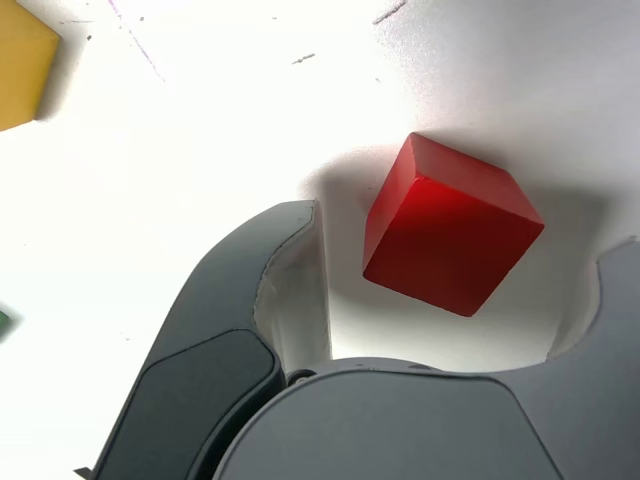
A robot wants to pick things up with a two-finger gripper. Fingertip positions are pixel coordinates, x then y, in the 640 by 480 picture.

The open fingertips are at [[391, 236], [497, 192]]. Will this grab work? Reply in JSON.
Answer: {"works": false, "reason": "too_narrow"}

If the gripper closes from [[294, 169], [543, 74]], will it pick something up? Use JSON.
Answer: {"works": false, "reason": "slips"}

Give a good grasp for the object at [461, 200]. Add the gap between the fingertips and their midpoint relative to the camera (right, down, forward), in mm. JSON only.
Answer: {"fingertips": [[341, 255], [565, 166]], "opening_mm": 84, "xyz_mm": [46, -9, 143]}

